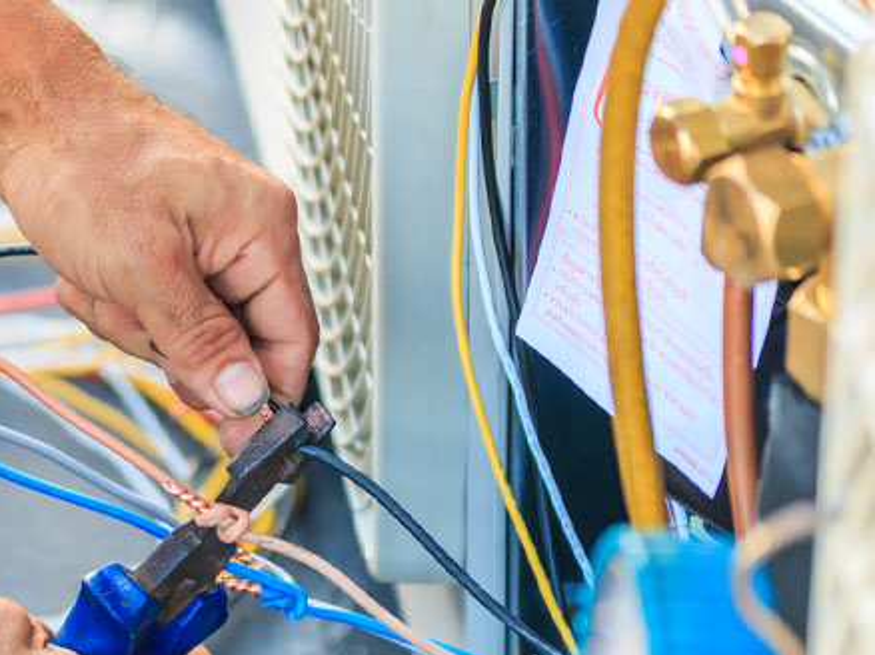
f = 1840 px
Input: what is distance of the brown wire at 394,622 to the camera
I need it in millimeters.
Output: 601
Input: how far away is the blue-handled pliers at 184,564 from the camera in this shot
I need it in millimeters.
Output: 618
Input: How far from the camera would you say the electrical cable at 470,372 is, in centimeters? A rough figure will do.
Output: 67
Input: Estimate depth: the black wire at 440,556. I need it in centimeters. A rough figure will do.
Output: 64
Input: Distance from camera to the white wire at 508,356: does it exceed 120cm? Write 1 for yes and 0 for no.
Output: 0
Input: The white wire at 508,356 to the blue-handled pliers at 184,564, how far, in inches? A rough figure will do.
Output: 5
